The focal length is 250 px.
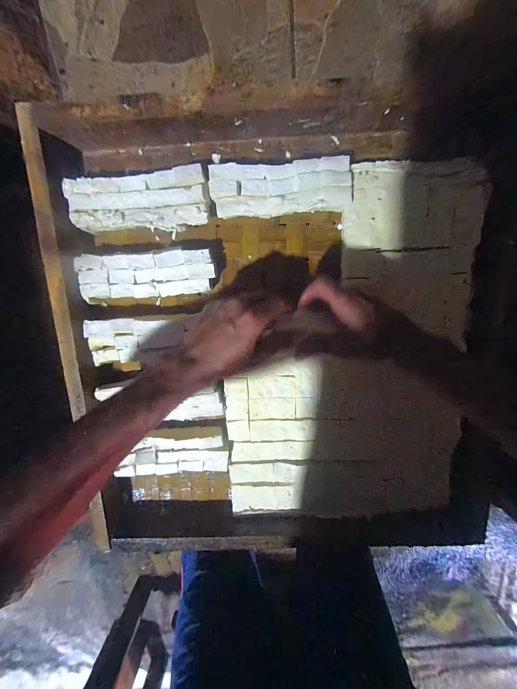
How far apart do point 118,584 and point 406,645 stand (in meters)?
1.484

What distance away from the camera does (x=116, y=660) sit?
3.409ft

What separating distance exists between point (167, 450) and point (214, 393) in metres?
0.116

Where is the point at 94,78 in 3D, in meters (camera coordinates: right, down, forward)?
(-0.217, -0.353, 0.331)

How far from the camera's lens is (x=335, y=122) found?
30.0 cm

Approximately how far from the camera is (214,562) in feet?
1.757

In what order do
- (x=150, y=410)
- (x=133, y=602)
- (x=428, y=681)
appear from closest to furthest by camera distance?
(x=150, y=410), (x=133, y=602), (x=428, y=681)

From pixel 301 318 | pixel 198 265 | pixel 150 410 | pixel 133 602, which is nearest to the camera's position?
pixel 150 410

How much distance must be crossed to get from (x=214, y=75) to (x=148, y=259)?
0.852 feet

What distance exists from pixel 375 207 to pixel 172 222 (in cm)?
26.0

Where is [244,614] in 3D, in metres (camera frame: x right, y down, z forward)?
(-0.027, 0.529, 0.491)

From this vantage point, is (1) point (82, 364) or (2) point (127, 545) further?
(2) point (127, 545)

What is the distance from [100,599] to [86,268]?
182.7 centimetres

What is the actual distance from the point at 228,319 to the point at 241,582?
58.9 cm

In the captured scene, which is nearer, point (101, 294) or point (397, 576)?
point (101, 294)

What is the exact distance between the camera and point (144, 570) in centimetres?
119.4

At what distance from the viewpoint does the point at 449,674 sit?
4.387ft

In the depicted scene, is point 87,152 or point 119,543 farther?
point 119,543

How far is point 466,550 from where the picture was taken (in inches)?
46.28

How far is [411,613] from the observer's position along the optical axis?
1232mm

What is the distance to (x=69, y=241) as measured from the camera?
0.320 metres

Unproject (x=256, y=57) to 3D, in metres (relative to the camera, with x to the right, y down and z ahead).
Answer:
(-0.002, -0.372, 0.325)

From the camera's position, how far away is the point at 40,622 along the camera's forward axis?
50.74 inches
